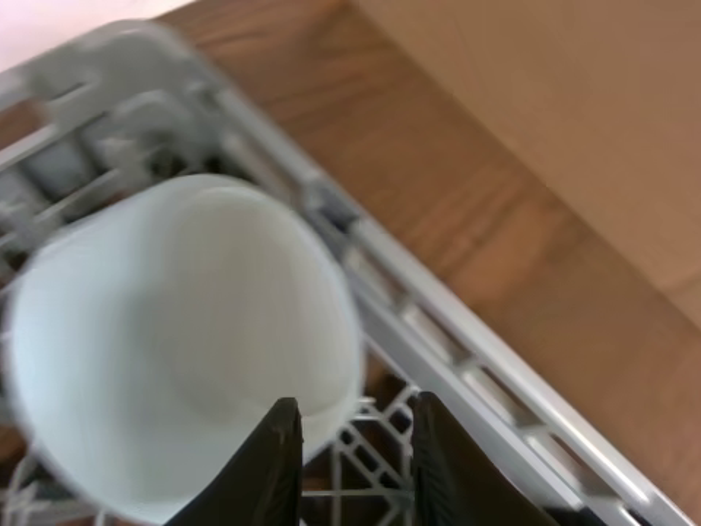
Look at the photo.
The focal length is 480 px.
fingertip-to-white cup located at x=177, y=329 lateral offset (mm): 57 left
